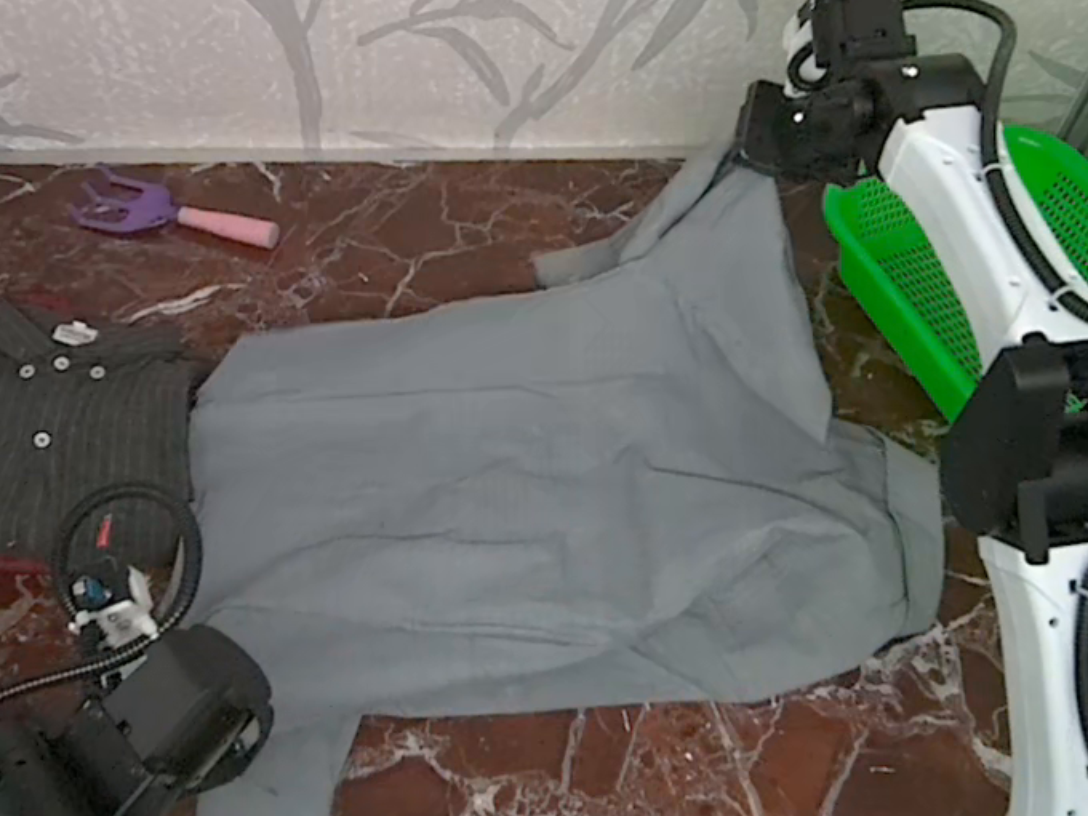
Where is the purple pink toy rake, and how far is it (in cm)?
(130, 207), 121.3 cm
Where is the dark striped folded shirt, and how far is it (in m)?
(5, 426), 0.967 m
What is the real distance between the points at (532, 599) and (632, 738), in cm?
12.4
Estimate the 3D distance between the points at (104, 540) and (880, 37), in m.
0.69
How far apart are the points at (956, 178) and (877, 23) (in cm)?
16.2
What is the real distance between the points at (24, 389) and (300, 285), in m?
0.27
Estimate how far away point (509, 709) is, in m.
0.88
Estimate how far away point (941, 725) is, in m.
0.87
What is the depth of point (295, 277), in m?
1.15
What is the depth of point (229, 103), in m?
1.25
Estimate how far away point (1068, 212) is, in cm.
113.0
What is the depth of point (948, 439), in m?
0.69
